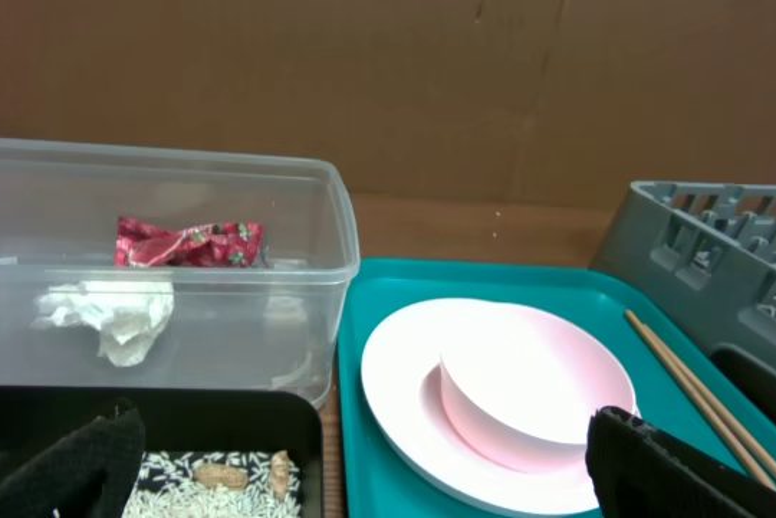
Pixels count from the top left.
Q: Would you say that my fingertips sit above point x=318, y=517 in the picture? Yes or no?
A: Yes.
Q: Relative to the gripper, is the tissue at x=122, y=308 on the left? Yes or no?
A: Yes
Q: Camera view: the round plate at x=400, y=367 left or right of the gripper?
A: Hmm, right.
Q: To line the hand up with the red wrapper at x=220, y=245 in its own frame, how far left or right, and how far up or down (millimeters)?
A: Go 117 mm left and 81 mm down.
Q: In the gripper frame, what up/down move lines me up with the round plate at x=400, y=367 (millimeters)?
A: It's 138 mm down.
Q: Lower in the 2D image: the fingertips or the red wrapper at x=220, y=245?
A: In the 2D image, the fingertips appear lower than the red wrapper at x=220, y=245.
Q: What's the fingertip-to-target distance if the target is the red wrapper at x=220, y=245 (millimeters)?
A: 304 mm away.
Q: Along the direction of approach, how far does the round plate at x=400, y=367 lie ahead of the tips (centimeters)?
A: Approx. 18.9 cm.
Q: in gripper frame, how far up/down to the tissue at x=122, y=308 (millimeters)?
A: Move the gripper 58 mm down.
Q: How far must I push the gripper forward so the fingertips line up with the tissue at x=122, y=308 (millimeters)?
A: I'd say 137 mm.
